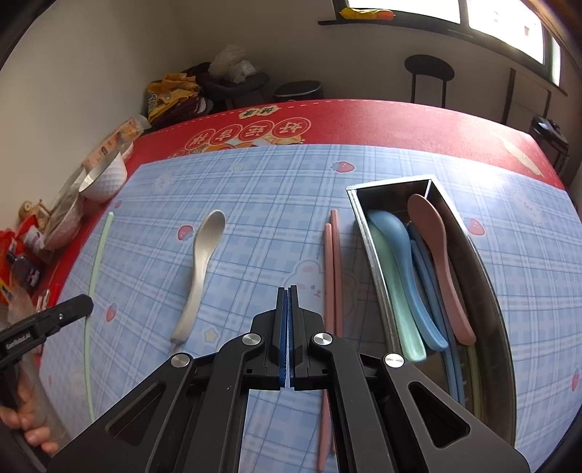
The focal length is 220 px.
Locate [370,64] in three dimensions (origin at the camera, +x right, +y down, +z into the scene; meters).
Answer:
(0.404, -0.857, 0.778)

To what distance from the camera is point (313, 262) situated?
0.687 feet

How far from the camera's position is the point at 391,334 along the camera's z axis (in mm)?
120

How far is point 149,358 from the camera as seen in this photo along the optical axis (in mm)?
182

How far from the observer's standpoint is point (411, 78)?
0.753 metres

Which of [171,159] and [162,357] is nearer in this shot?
[162,357]

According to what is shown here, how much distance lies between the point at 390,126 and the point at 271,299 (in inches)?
13.32

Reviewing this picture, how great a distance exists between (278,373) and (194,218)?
264 mm

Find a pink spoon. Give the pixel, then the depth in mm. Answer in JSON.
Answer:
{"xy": [440, 262], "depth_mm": 157}

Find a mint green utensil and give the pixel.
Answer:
[396,313]

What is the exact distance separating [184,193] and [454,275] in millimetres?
371

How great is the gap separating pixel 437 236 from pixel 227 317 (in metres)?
0.203

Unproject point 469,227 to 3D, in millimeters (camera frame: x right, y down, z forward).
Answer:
(198, -15, 186)

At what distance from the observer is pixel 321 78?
3.021 ft

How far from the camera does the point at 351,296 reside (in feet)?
0.598

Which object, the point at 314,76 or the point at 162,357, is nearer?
the point at 162,357

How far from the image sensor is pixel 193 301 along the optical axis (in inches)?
8.11

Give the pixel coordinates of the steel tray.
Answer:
(483, 278)

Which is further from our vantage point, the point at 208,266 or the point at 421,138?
the point at 421,138

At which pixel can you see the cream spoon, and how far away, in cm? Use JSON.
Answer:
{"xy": [202, 269], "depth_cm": 22.5}

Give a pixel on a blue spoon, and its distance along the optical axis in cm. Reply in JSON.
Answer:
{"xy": [400, 262], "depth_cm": 17.0}

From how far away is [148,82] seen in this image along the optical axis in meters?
0.729
